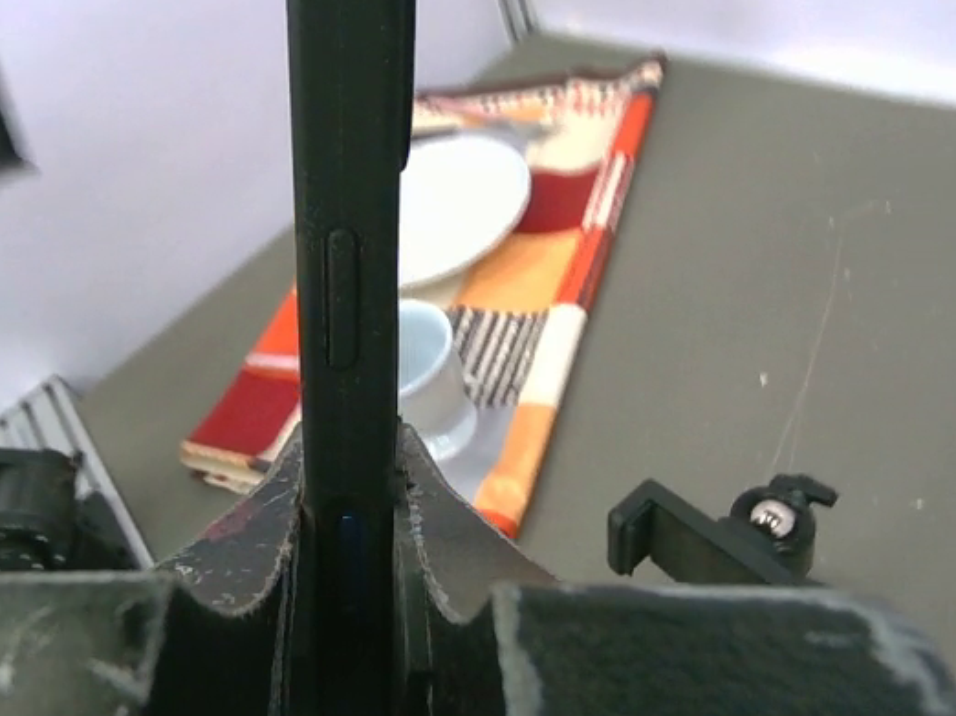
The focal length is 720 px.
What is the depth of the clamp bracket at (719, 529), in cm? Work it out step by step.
True span ≈ 7.0 cm
Endpoints: (607, 529), (815, 529)
Apparent span = 815 − 607 = 208 px
Distance = focal length × true span ÷ apparent span = 720 × 7.0 ÷ 208 = 24.2 cm
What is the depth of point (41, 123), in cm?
68.5
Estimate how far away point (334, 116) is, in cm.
7.6
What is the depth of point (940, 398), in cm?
42.3
